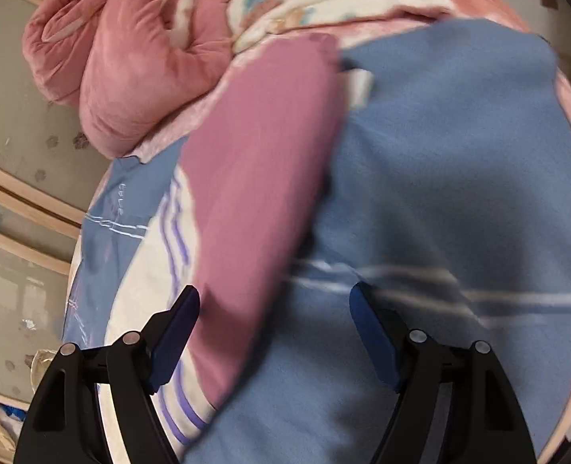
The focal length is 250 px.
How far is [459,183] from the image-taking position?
8.8cm

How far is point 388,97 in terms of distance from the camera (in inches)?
4.67

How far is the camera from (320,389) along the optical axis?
0.330 feet

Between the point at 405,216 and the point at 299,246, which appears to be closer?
the point at 405,216

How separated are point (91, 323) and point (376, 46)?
2.249 feet

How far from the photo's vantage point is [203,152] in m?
0.171

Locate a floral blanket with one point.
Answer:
(319, 0)

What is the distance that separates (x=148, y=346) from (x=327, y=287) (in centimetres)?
8.5

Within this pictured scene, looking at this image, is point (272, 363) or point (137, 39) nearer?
point (272, 363)

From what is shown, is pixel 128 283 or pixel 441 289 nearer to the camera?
pixel 441 289

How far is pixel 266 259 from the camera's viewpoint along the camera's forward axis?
116 millimetres

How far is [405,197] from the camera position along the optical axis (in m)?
0.102

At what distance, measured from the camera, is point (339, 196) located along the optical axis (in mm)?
121

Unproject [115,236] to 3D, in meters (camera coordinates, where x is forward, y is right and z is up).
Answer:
(0.413, -0.347, -0.012)

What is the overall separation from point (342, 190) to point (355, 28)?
0.198 meters

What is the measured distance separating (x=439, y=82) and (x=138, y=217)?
39.8 cm

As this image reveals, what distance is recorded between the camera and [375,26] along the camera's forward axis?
163 mm

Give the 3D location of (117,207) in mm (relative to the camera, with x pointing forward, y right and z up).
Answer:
(445, -367, 51)
